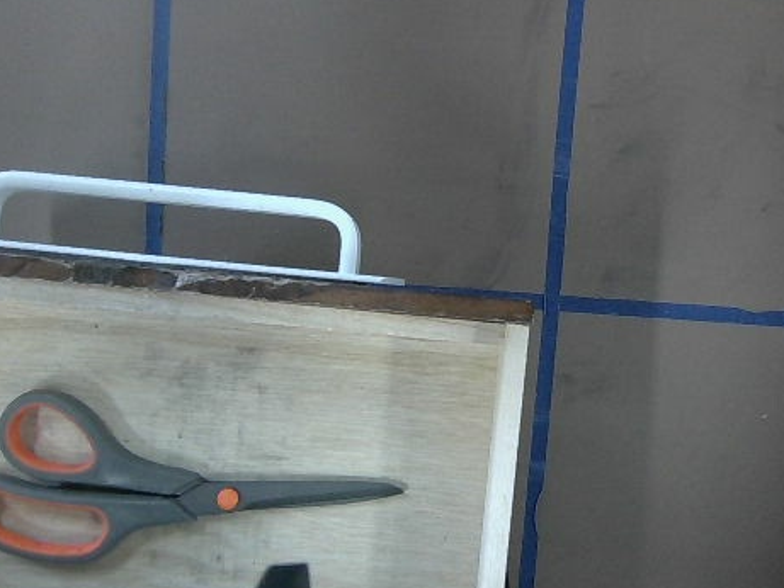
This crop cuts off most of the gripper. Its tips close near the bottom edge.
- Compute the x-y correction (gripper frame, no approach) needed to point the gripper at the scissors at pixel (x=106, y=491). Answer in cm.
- left: 19.1cm, down: 5.7cm
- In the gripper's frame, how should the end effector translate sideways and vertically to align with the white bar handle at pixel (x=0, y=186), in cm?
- left: 22.0cm, up: 8.5cm
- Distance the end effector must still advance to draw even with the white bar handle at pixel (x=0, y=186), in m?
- about 0.184m
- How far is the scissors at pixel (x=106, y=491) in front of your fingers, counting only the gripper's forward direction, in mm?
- about 206mm
